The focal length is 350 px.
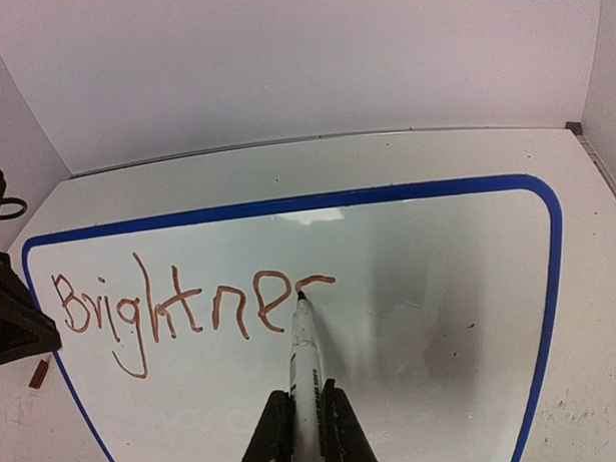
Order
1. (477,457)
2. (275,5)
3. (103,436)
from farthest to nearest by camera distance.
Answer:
1. (275,5)
2. (103,436)
3. (477,457)

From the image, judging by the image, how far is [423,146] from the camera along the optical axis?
1.538 feet

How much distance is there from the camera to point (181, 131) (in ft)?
2.065

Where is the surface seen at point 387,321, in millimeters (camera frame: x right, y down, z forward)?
(34, 39, 142)

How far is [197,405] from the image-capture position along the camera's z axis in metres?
0.175

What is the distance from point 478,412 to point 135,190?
2.026 feet

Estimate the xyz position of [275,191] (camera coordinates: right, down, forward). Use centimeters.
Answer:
(-4.4, -5.4, 47.2)

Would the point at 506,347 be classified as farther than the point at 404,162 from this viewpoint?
No

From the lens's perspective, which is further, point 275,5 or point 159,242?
point 275,5

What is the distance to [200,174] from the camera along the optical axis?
55.7 centimetres

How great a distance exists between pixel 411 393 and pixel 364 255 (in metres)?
0.076

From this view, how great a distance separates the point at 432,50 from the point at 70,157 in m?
0.873

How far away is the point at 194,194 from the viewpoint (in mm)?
520

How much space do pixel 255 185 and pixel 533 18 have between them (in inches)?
18.88

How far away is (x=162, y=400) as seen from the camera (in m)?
0.180

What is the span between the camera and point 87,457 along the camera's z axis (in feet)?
0.825

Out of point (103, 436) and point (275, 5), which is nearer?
point (103, 436)

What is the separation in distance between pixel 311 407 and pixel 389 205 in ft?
0.260

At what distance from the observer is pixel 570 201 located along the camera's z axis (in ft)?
1.100

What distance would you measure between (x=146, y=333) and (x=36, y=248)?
93 millimetres

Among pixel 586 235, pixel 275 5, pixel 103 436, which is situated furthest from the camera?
pixel 275 5

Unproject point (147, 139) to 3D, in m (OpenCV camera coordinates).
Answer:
(-0.340, -0.193, 0.662)

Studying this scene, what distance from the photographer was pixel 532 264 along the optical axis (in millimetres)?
126
